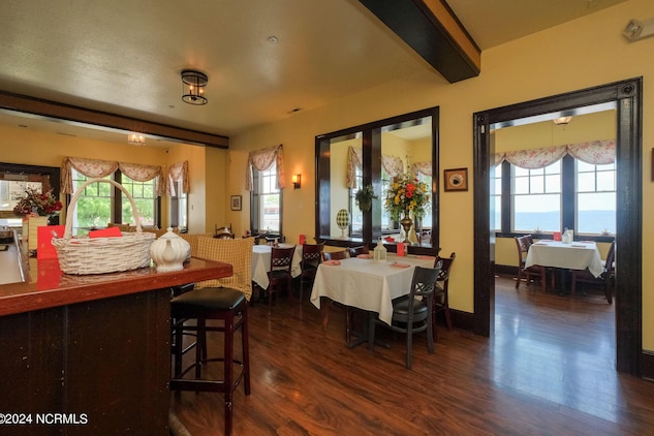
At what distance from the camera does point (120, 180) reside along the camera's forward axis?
7.70 meters

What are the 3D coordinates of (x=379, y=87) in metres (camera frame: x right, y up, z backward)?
(0.73, 1.81, -4.20)

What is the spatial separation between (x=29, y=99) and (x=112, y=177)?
11.8ft

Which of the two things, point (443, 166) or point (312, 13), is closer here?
point (312, 13)

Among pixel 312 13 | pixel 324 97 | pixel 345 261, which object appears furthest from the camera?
pixel 324 97

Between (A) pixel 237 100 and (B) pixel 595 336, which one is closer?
(B) pixel 595 336

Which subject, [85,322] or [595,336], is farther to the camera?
[595,336]

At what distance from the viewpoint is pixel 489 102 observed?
3223mm

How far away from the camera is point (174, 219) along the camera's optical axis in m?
8.35

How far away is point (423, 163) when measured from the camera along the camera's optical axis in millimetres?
7858

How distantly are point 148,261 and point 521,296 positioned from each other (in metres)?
5.09

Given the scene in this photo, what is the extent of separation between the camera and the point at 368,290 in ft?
8.98

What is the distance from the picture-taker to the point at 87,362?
1.14 metres

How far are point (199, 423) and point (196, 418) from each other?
5cm

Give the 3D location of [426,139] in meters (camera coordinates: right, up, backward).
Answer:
(2.59, 2.04, -7.91)

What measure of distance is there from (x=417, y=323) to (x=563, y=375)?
1235 millimetres

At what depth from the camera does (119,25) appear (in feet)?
9.18

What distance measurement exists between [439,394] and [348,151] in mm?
4711

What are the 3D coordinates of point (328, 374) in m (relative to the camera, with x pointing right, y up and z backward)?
(0.01, -1.25, -2.41)

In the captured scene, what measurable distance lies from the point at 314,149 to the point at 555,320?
159 inches

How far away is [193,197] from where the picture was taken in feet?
24.0

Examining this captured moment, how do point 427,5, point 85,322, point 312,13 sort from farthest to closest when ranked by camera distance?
1. point 312,13
2. point 427,5
3. point 85,322

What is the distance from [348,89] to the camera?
4321 mm
